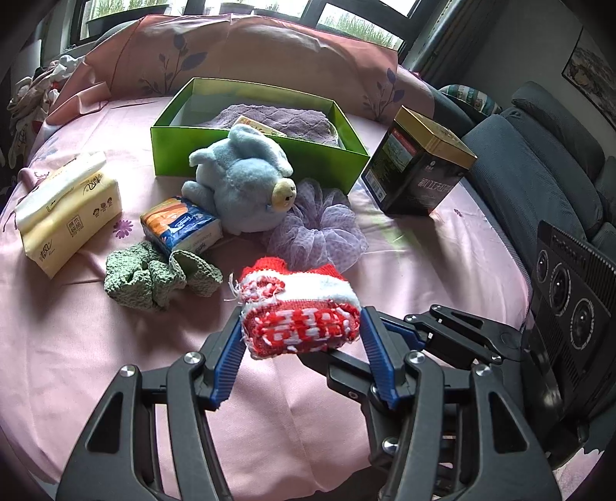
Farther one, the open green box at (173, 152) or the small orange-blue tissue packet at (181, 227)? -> The open green box
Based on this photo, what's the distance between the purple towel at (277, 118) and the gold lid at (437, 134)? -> 0.243 meters
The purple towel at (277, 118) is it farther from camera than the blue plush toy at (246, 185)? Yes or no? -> Yes
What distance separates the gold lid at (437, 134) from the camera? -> 0.248 meters
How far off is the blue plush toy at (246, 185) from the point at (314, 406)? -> 0.186 meters
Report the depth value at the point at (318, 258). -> 0.215 meters
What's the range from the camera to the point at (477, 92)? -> 0.754 meters
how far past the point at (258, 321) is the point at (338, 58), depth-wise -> 0.391 meters
